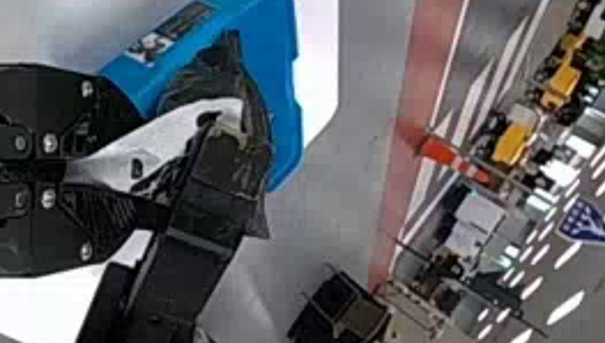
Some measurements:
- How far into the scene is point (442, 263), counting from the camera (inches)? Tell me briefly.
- The distance between the lens and point (442, 263) is 309.8 inches.
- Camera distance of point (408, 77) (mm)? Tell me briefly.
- The depth of point (408, 77) is 3658 millimetres.
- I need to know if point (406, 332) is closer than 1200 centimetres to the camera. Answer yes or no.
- Yes.
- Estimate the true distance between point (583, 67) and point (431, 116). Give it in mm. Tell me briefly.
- Point (431, 116) lies at a distance from point (583, 67) of about 5315 millimetres.
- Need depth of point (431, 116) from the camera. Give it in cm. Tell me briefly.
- The z-distance from the camera to point (431, 116) is 473.5 centimetres.
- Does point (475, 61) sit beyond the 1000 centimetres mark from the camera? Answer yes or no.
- No.
